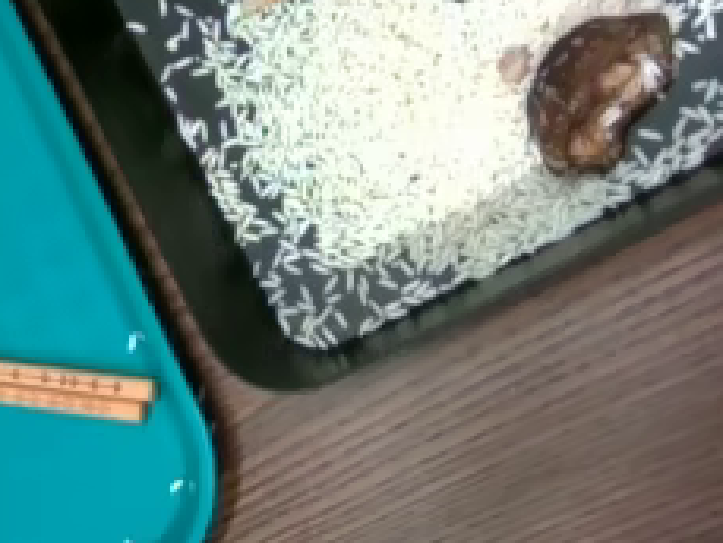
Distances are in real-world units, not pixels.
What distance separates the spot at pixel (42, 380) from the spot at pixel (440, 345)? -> roughly 12.8 centimeters
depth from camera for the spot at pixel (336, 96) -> roughly 31.4 centimeters
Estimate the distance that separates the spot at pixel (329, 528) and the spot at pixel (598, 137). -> roughly 13.4 centimeters
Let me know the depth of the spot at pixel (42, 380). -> roughly 32.7 centimeters
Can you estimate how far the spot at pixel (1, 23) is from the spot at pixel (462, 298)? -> roughly 17.3 centimeters
